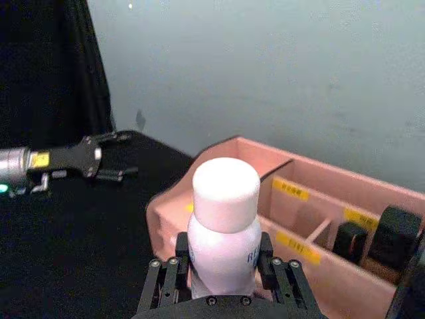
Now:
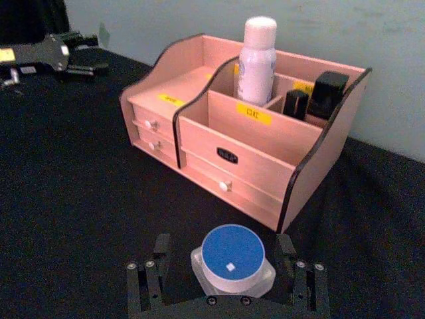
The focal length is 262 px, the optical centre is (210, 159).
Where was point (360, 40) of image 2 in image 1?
[417, 155]
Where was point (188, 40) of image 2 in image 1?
[222, 145]
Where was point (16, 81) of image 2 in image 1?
[45, 187]
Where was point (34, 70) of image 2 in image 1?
[64, 174]
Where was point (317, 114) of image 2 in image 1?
[381, 262]
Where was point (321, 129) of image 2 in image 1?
[391, 290]
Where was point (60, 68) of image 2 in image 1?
[89, 173]
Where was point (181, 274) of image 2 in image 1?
out of view
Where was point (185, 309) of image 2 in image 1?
on the gripper
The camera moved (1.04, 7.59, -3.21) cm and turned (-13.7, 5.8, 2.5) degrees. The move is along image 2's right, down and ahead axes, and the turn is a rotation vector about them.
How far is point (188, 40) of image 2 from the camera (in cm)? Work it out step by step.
Same point in image 1: (222, 145)
Lens distortion: small
With the camera's turn undone = (222, 145) rotated by (13.7, -5.8, -2.5) degrees = (193, 80)
Parallax in y = 80 - 40 = 40 px
Pixels from centre = 80 - 159 = -79 px
Depth = (focal length * move down - pixels from centre * move ahead) / parallax = (262 * 7.59 - (-79) * (-3.21)) / 40 = (1988.58 - 253.59) / 40 = 1734.99 / 40 = 43.4 cm
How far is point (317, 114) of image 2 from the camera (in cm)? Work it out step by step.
Same point in image 1: (381, 262)
Lens distortion: small
With the camera's turn undone = (381, 262) rotated by (13.7, -5.8, -2.5) degrees = (340, 185)
Parallax in y = 185 - 114 = 71 px
Pixels from centre = 185 - 159 = 26 px
Depth = (focal length * move down - pixels from centre * move ahead) / parallax = (262 * 7.59 - 26 * (-3.21)) / 71 = (1988.58 - (-83.46)) / 71 = 2072.04 / 71 = 29.2 cm
